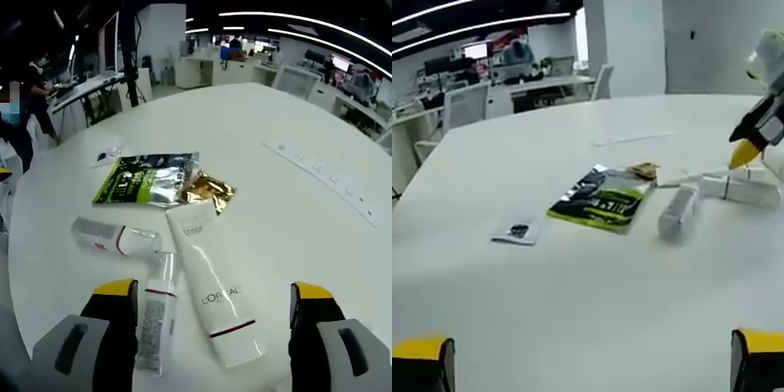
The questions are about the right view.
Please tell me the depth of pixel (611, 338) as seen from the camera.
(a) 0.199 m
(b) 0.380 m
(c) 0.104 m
(a) 0.199 m
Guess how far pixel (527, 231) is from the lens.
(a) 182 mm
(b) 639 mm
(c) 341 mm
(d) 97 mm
(c) 341 mm
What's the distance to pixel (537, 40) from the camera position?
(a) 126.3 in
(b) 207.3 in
(b) 207.3 in
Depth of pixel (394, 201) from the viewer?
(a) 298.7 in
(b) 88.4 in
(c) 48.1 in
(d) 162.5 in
(b) 88.4 in
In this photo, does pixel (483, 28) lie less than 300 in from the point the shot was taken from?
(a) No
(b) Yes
(b) Yes
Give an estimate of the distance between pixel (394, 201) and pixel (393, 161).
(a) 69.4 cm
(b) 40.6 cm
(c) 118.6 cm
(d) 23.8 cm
(b) 40.6 cm
